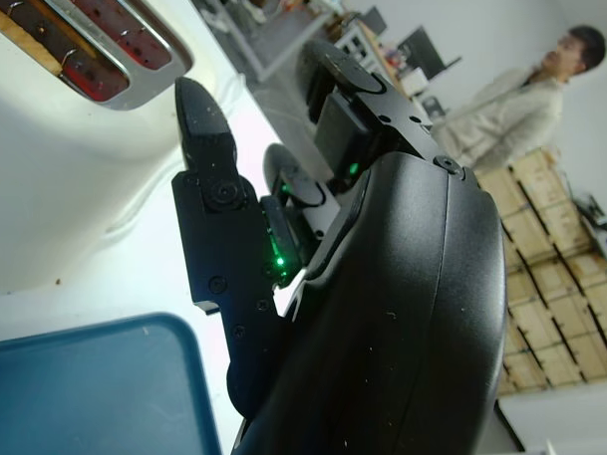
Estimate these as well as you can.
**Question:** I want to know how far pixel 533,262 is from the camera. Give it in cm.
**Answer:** 310.7 cm

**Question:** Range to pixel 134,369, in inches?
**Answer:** 8.7 in

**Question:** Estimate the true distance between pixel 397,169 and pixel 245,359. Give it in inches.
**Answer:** 2.2 in

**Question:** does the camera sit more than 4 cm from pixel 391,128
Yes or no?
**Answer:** Yes

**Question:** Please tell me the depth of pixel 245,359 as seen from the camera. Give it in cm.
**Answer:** 6.5 cm

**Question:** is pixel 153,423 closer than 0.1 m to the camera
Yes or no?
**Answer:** No

